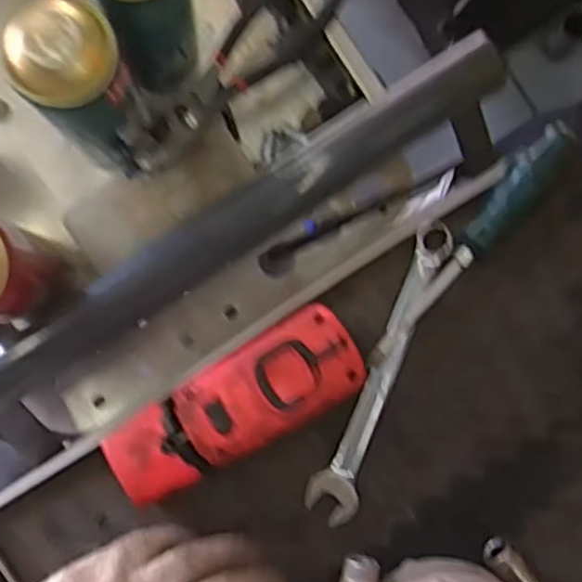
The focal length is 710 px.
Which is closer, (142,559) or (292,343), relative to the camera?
(142,559)

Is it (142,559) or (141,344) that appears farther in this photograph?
(141,344)

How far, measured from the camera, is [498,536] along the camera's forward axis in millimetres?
460

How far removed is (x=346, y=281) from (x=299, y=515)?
155 millimetres

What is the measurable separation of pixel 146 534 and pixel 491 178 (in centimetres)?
30.2

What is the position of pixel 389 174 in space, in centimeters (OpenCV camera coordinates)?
(7.9, -9.3, 56.5)

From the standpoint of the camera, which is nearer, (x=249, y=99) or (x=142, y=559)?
(x=142, y=559)

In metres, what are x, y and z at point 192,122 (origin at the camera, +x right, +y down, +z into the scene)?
(-0.070, -0.119, 0.503)

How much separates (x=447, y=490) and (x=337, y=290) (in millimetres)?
150

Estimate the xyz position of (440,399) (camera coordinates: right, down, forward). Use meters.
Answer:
(0.099, 0.072, 0.467)

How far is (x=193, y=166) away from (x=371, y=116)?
5.24 inches

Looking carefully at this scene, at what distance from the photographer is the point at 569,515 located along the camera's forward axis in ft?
1.538

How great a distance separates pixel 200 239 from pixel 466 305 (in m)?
0.187

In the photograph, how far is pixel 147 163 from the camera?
0.510 meters

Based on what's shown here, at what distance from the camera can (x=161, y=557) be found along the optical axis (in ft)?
1.165

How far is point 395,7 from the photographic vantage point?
4.302 ft

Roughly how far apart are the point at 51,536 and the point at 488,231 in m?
0.333

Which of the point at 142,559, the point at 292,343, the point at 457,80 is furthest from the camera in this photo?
the point at 457,80

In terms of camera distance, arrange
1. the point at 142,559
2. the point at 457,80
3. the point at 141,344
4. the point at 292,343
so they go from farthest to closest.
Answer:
1. the point at 141,344
2. the point at 457,80
3. the point at 292,343
4. the point at 142,559

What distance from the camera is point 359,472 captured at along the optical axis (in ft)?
1.500

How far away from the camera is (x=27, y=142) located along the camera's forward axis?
1.763 ft

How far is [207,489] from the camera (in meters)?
0.472

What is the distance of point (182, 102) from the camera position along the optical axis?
1.665ft
